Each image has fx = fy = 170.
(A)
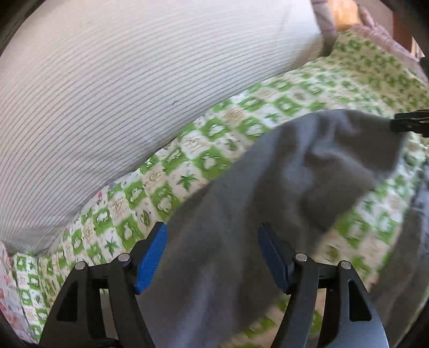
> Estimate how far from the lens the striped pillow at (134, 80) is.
16.1cm
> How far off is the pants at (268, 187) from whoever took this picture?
14.4cm
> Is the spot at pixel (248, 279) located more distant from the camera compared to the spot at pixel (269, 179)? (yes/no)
No
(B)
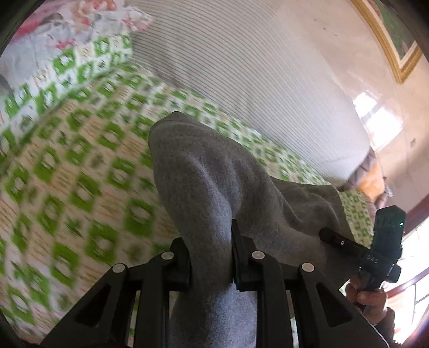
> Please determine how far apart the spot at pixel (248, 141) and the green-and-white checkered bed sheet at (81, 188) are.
35.2cm
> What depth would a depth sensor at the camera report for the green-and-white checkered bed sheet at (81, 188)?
14.5cm
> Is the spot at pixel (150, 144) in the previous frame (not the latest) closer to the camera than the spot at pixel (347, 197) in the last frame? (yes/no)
Yes
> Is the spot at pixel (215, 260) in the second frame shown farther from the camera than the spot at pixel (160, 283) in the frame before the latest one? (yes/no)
No
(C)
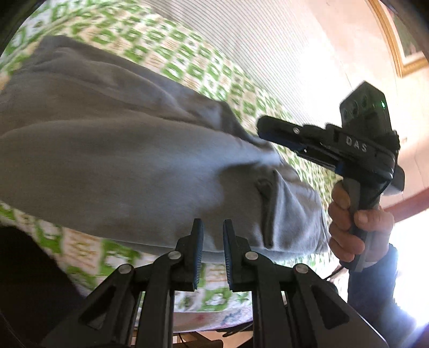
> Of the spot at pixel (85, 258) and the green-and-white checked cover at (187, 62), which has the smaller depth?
The spot at pixel (85, 258)
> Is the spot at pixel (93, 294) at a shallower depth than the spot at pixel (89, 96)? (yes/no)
Yes
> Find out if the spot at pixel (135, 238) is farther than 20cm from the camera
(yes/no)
No
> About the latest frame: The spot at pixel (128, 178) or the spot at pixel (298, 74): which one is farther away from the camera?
The spot at pixel (298, 74)
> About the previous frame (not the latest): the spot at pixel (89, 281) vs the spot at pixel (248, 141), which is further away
The spot at pixel (248, 141)
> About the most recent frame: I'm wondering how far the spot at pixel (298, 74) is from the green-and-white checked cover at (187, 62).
40.4cm
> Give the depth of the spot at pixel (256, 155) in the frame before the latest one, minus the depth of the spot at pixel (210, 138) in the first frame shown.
15.4cm
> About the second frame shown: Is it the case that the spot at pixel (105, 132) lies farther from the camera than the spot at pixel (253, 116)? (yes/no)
No
